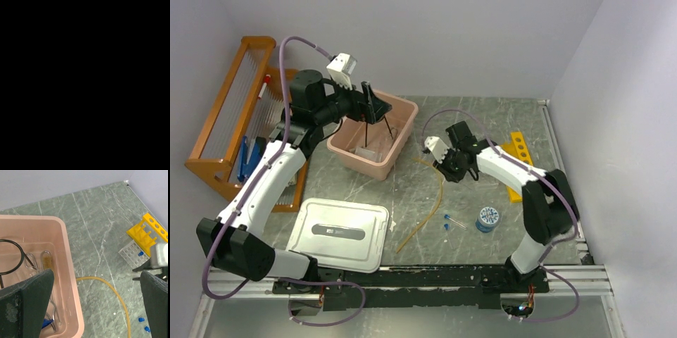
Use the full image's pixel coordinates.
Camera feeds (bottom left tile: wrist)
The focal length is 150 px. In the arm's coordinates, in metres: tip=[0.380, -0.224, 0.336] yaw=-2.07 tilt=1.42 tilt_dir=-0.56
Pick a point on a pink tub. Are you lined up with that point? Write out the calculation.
Pink tub: pixel (71, 275)
Going straight down, the gripper lands at: (58, 316)
Error right in the image ≈ 0.002 m
Error up in the image ≈ 0.066 m
Image right, in the arm's axes = (cos(yaw), sin(yaw)) = (cos(-2.07), sin(-2.07)) = (-0.479, -0.878)
Image up, in the arm's axes = (-sin(yaw), cos(yaw)) = (0.878, -0.479)
Move = error right × image right + error up × image up = 0.002 × (-0.479, -0.878) + 0.066 × (0.878, -0.479) = (0.057, -0.033) m
New position = tip + move = (0.380, -0.224) + (0.057, -0.033) = (0.437, -0.257) m
Length of the move = √(0.057² + (-0.033)²) = 0.066 m
Lined up (within 0.02 m)? 0.066 ≥ 0.02, so no
